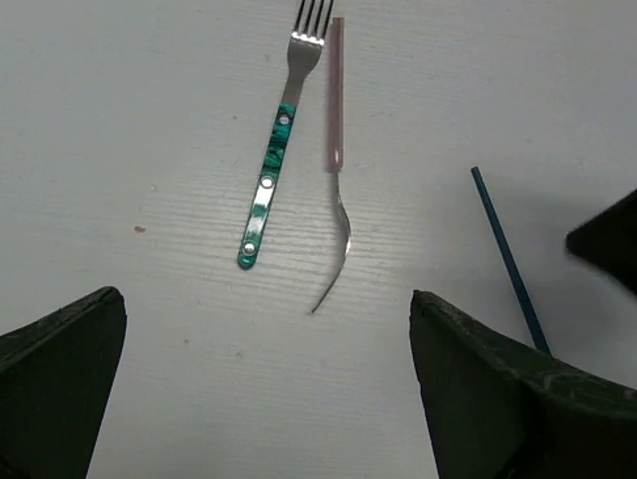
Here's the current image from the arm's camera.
**If I drew a straight line from the surface at (74, 68) to the surface at (528, 12), how long would it be?**
0.34 m.

**If I drew a straight line from the surface at (253, 146) to the surface at (441, 239), how long would it be?**
0.14 m.

**If I drew a straight line from the surface at (112, 76) to the surface at (271, 361), how long would it be?**
0.22 m.

**Camera-to-surface at (253, 146) range?**
0.35 m.

**what depth is the surface at (74, 68) at**
0.35 m.

**what is distance of the surface at (271, 361) to the camera**
0.33 m.

**How far off is the surface at (553, 180) from whoever took this picture?**
0.38 m.

**Is the surface at (112, 76) nearer to the camera than the surface at (528, 12), or the other way round?**
The surface at (112, 76).

